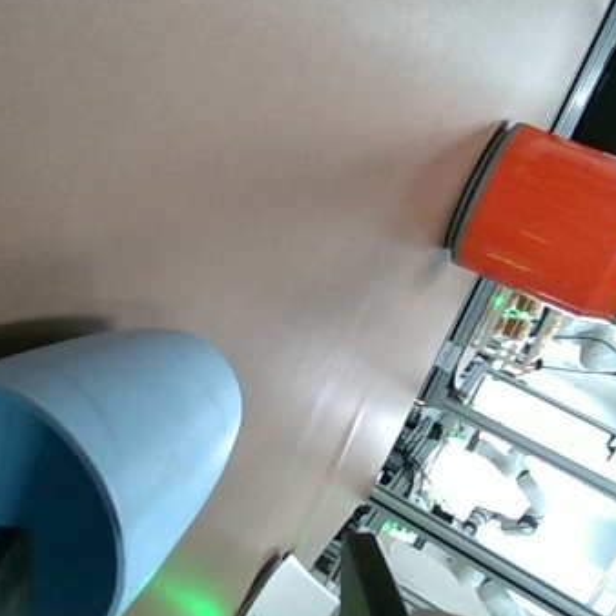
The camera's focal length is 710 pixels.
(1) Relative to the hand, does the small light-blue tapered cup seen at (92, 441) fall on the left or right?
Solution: For the small light-blue tapered cup seen at (92, 441), it's left.
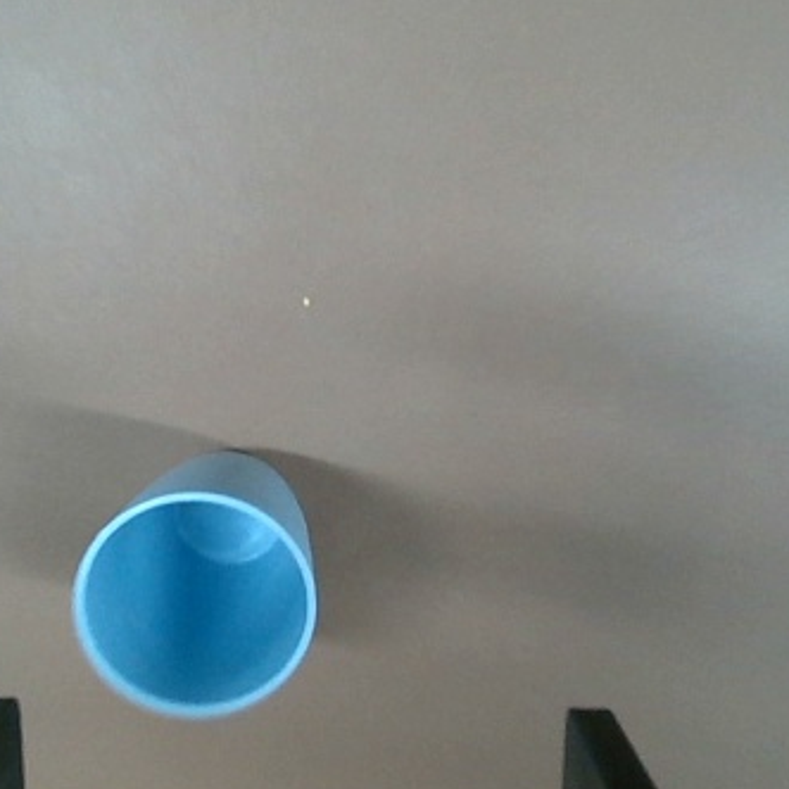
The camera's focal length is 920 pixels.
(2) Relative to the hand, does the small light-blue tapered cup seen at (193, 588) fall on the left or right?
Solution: For the small light-blue tapered cup seen at (193, 588), it's left.
